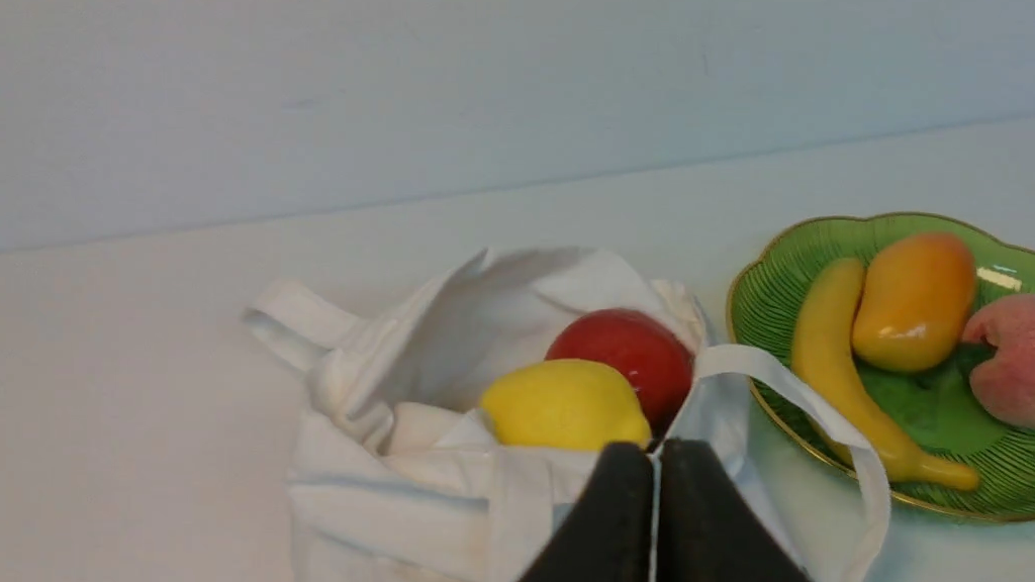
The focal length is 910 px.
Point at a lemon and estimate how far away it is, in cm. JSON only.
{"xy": [562, 403], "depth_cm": 38.9}
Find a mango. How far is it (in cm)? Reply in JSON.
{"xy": [922, 280], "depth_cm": 54.5}
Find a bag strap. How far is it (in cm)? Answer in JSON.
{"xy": [297, 322], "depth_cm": 44.9}
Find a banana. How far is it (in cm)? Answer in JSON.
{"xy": [823, 366], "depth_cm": 50.0}
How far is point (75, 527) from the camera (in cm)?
45.4
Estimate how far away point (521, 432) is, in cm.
38.8
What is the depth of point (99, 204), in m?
0.596
